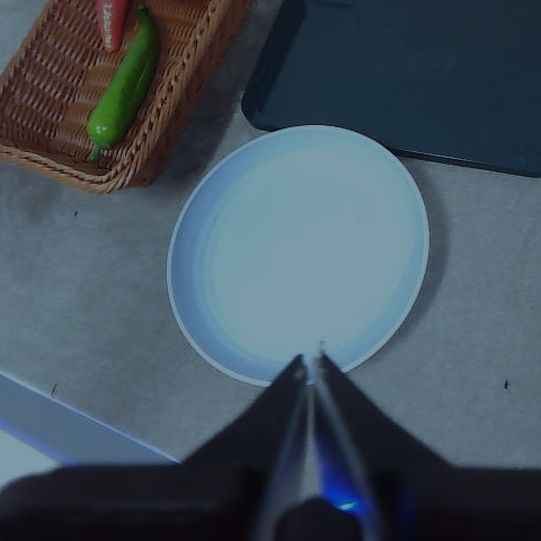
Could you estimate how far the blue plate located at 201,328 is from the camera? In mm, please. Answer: 395
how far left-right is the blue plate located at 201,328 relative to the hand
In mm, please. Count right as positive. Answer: -86
